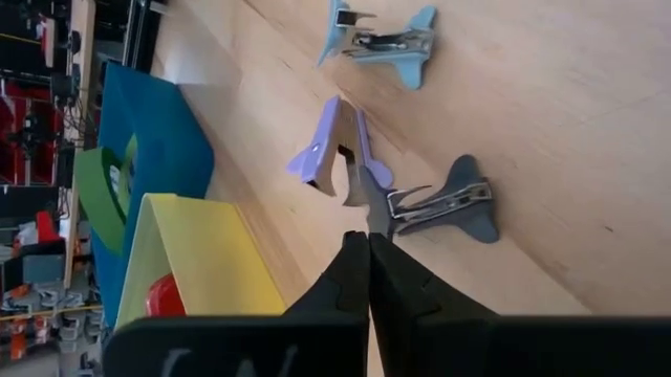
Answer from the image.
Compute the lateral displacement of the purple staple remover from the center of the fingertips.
Left: 9 mm
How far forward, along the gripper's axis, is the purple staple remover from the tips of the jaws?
71 mm
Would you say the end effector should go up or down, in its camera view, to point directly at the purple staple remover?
Up
